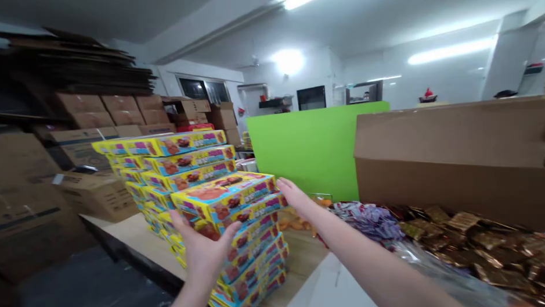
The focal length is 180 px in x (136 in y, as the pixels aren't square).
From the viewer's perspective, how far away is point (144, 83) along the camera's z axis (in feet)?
7.596

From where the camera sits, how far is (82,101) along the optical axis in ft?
6.157

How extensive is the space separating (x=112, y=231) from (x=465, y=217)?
1.486 meters

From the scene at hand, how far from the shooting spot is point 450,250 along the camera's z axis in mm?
500

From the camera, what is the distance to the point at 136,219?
98.6 centimetres

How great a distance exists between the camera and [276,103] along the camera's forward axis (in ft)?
14.060

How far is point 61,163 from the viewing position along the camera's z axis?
1836 millimetres

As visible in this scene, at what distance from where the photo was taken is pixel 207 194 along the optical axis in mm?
351

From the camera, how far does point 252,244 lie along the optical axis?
38.5 cm

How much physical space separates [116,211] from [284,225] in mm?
928

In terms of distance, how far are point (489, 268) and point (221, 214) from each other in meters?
0.690

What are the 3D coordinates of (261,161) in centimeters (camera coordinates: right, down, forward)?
(-5.8, 6.4, 97.6)

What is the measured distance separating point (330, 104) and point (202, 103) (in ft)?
9.150

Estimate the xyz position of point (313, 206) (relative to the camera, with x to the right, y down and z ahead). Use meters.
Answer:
(0.075, 0.128, 0.319)

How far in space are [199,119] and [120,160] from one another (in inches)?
93.33

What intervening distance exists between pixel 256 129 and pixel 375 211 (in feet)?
2.239

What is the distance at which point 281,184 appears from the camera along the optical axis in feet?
1.319

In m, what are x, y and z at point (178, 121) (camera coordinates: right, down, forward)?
(-1.275, -0.563, 2.576)
